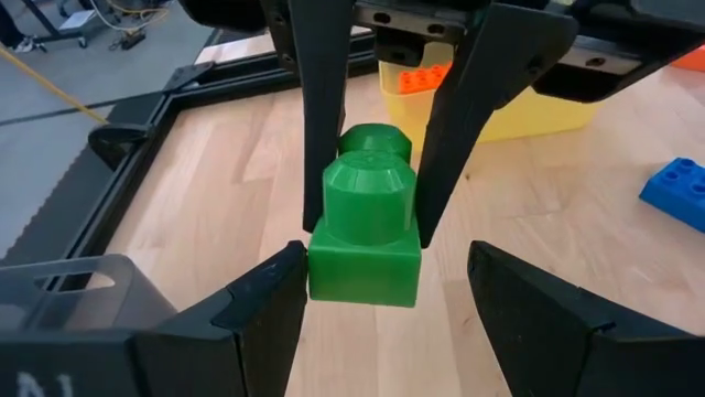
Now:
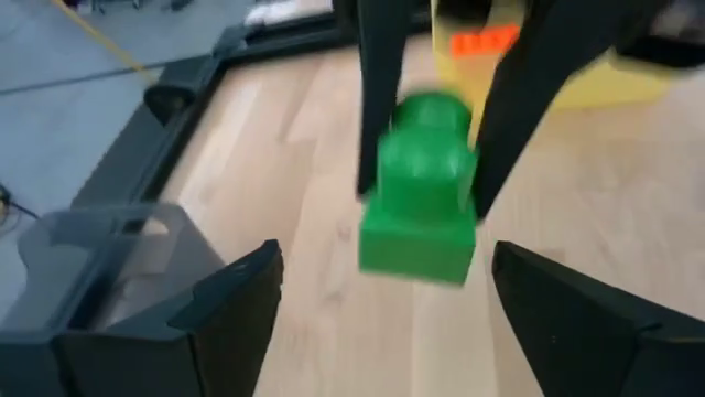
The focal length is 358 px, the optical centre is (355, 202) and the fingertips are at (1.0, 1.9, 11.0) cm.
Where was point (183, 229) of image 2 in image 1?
[132, 281]
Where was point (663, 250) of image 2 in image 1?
[604, 267]
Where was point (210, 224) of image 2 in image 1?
[162, 274]
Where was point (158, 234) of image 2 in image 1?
[103, 287]
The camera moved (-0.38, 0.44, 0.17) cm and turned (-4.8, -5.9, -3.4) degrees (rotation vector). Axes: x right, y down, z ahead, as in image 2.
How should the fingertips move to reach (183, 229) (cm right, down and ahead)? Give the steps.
Match in image 1: (132, 281)
Lens distortion: small
Without the rotation = (132, 281) rotated by (4.8, 5.9, 3.4) degrees = (180, 235)
Shift in y = 235 - 229 = 6 px, too small to triangulate
Estimated depth ~ 20.3 cm
Right of the camera = (x - centre x) * depth / focal length = (183 - 355) * 20.3 / 358 = -9.8 cm
Down from the camera = (y - centre y) * depth / focal length = (229 - 202) * 20.3 / 358 = 1.5 cm
Offset = (right, down, depth) - fingertips = (-9.8, 1.5, 20.3) - (1.0, 1.9, 11.0) = (-10.8, -0.4, 9.3) cm
Between the fingers? no
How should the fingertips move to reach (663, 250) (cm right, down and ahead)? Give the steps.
Match in image 1: (604, 267)
Lens distortion: small
Without the rotation = (604, 267) rotated by (4.8, 5.9, 3.4) degrees = (655, 257)
Shift in x = 655 - 663 = -8 px, too small to triangulate
Estimated depth ~ 20.6 cm
Right of the camera ~ 18.0 cm
Down from the camera ~ 2.8 cm
Offset = (right, down, depth) - fingertips = (18.0, 2.8, 20.6) - (1.0, 1.9, 11.0) = (17.0, 0.9, 9.6) cm
Between the fingers? no
